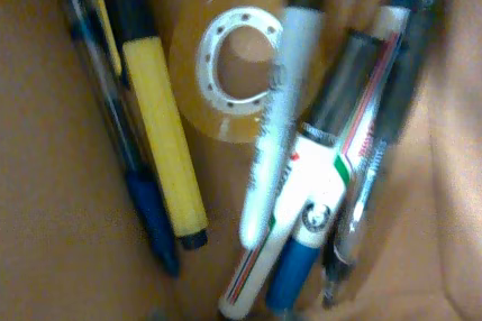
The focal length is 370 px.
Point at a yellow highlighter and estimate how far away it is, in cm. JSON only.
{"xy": [187, 193], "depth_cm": 14.3}
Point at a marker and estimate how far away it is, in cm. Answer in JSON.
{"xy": [348, 75], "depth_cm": 12.5}
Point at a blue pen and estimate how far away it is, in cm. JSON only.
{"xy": [87, 30], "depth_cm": 13.6}
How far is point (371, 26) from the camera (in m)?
0.131
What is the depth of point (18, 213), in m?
0.095
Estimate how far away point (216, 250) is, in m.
0.175
